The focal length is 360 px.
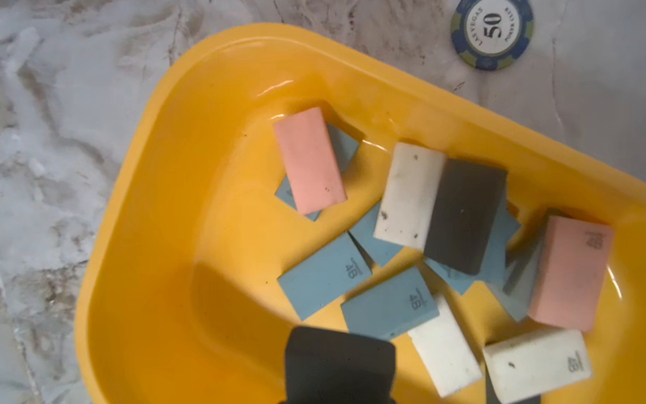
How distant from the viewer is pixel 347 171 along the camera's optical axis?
0.19 meters

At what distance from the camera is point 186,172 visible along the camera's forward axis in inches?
6.38

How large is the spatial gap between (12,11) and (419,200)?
9.74 inches

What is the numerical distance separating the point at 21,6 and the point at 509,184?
0.28 meters

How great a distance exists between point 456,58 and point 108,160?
198 millimetres

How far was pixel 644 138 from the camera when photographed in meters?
0.17

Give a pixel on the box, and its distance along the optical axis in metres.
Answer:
[144, 209], 0.148 metres

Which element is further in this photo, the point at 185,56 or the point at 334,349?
the point at 185,56

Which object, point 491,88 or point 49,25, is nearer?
point 491,88

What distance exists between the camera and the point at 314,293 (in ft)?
0.59

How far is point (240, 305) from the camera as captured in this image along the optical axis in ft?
0.65

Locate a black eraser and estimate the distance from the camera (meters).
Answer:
(339, 368), 0.078 meters

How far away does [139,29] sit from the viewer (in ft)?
0.67

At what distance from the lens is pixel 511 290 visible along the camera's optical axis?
0.16 meters

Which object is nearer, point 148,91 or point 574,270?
point 574,270

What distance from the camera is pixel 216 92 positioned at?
15.3cm

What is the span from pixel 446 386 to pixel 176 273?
14.7cm

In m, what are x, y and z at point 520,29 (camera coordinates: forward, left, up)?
(0.178, -0.099, 0.080)

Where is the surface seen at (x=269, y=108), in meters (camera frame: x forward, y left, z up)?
(0.188, 0.027, 0.045)
